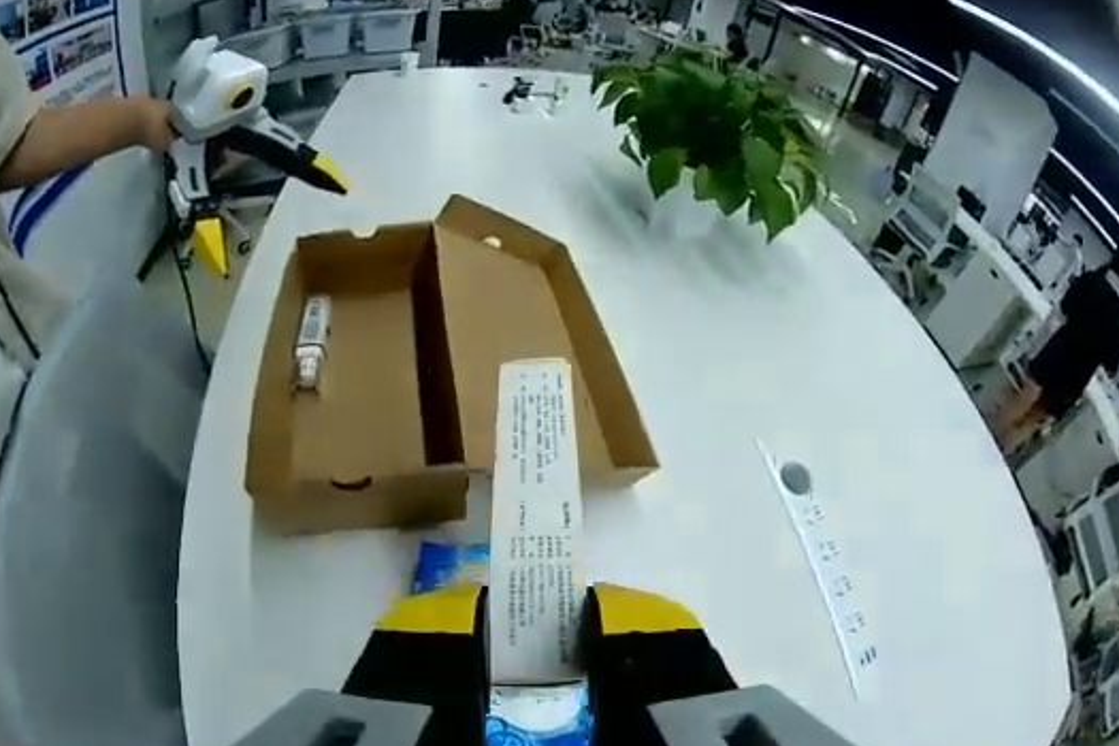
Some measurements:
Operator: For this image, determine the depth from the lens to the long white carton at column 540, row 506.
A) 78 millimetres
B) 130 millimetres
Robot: B) 130 millimetres
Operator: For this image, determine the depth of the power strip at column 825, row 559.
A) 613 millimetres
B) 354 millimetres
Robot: B) 354 millimetres
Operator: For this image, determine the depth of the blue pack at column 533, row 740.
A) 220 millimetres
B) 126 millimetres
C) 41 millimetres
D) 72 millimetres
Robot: A) 220 millimetres
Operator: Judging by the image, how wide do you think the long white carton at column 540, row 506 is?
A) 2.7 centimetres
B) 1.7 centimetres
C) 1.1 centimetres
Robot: A) 2.7 centimetres
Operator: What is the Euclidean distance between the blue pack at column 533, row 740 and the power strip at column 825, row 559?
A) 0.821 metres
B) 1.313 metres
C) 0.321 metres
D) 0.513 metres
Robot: C) 0.321 metres
